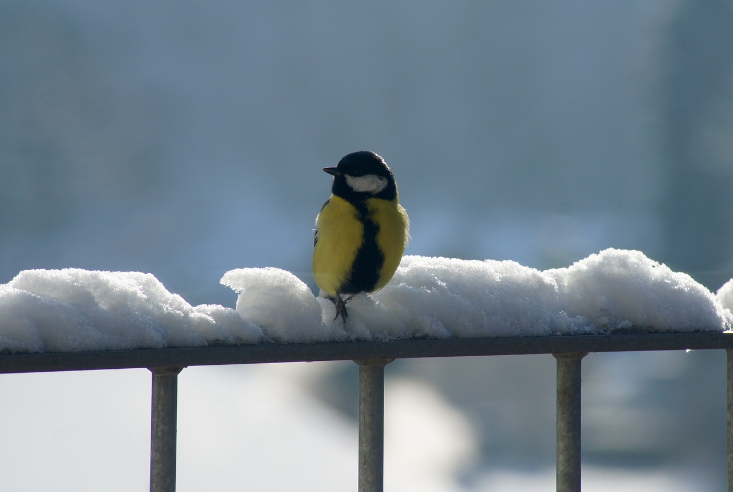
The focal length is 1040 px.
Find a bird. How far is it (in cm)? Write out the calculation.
Pixel: (358, 229)
Opposite edges: (343, 322), (371, 152)
Size in pixels = sqrt((371 - 343)^2 + (322 - 152)^2) = 172 px
Real size: about 10.5 cm
Distance from the camera = focal length * real size / size in pixels = 1040 * 10.5 / 172 = 63.5 cm
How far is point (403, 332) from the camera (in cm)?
51.6
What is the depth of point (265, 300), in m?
0.51
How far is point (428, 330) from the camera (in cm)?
51.4
